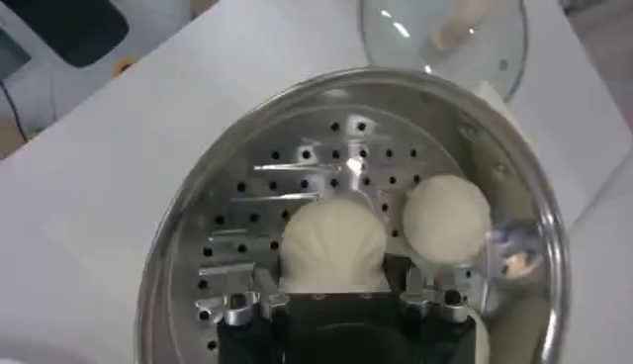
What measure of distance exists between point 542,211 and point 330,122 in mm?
175

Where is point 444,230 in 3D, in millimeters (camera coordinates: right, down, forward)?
(97, 34, 247)

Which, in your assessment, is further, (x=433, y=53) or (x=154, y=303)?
(x=433, y=53)

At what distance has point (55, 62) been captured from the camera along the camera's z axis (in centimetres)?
75.0

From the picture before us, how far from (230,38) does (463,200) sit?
320mm

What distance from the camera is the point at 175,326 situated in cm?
21.7

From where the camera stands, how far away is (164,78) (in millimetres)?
364

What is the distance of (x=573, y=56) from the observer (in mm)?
554

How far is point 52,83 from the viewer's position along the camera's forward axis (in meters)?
0.752

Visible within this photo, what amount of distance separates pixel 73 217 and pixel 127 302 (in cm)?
10.7

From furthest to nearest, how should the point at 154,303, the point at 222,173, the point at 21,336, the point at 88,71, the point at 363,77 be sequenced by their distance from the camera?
the point at 88,71
the point at 21,336
the point at 222,173
the point at 363,77
the point at 154,303

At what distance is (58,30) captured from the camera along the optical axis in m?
0.728

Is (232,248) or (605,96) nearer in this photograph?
(232,248)

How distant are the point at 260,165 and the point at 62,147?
243 mm

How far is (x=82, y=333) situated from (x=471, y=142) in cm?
42.6

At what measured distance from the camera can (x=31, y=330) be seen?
12.73 inches

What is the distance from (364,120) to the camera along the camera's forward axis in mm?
270

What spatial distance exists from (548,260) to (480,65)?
1.145ft

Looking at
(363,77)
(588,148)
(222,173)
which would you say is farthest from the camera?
(588,148)

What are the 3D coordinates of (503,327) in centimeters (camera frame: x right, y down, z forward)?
(16.1, 12.2, 27.7)

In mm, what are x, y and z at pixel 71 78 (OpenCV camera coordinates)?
(-590, -258, 761)

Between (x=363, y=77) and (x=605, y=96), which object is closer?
(x=363, y=77)

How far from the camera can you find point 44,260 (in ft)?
1.073
